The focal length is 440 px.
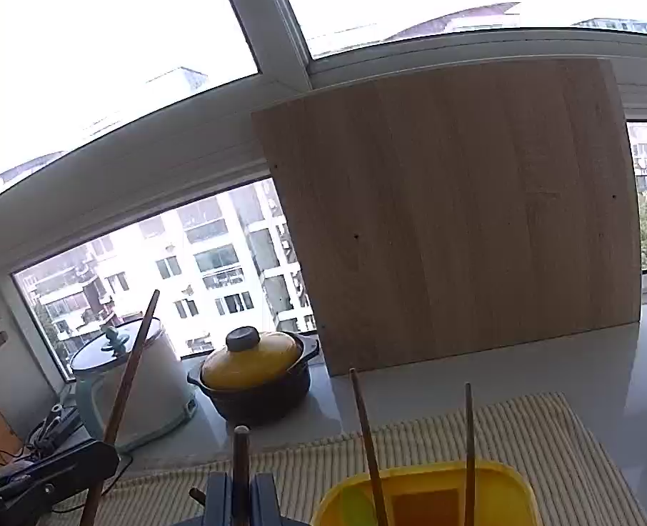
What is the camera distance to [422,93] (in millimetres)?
556

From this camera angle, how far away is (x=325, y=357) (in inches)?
26.06

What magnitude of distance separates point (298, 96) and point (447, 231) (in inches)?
10.58

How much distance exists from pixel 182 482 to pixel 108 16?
2.401 feet

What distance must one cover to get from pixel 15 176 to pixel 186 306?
1.377 ft

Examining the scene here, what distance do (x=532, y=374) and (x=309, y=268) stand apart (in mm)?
350

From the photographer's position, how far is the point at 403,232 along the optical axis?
1.982 ft

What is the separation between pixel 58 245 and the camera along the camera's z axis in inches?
26.98

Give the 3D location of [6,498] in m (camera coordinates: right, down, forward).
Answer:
(-0.121, 0.087, 0.118)

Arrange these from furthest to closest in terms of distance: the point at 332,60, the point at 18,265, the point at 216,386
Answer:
the point at 18,265, the point at 332,60, the point at 216,386

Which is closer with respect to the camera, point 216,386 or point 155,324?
point 216,386

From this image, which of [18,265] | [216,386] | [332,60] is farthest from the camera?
[18,265]

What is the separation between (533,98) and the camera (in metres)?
0.54

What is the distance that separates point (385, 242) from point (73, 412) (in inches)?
25.12

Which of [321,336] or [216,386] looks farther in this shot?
[321,336]

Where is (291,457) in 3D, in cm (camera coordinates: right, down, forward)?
(-3.4, 23.4, 49.6)

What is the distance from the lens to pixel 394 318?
0.64 meters

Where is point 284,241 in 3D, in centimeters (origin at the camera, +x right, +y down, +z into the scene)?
(-6.4, -3.6, 73.1)

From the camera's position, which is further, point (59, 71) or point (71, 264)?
point (71, 264)

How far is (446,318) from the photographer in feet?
2.07

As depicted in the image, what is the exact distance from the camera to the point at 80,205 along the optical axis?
0.65m

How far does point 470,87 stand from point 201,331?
62.0cm

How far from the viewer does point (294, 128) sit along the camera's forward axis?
581mm
